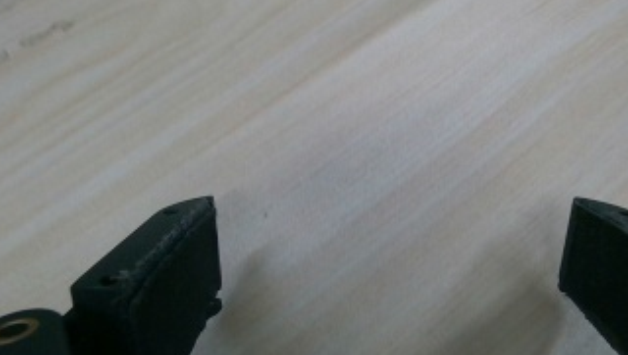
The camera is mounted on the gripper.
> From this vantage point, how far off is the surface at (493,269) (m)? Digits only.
0.105
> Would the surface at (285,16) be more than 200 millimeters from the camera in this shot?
no
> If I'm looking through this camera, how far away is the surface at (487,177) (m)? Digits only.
0.116
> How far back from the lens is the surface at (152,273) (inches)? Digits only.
2.7
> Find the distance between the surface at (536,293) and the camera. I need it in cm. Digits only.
10.1
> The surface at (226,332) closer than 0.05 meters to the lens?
no
